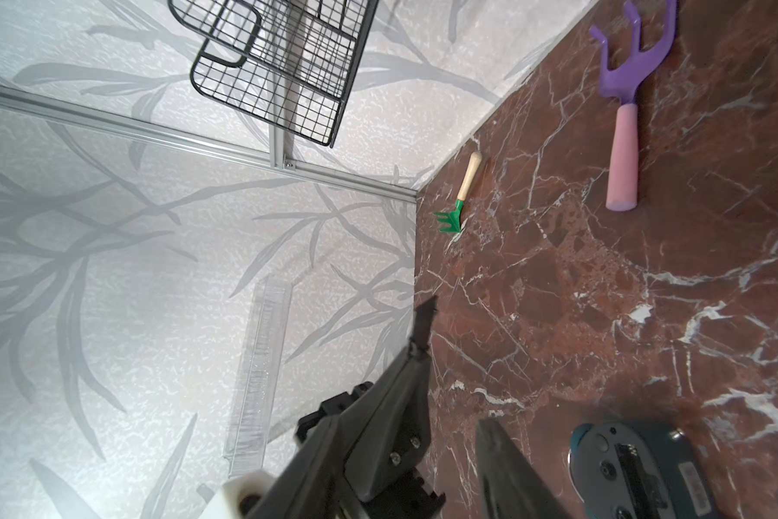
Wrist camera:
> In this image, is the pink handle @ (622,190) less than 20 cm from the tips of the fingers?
no
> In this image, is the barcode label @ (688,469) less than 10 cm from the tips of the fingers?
no
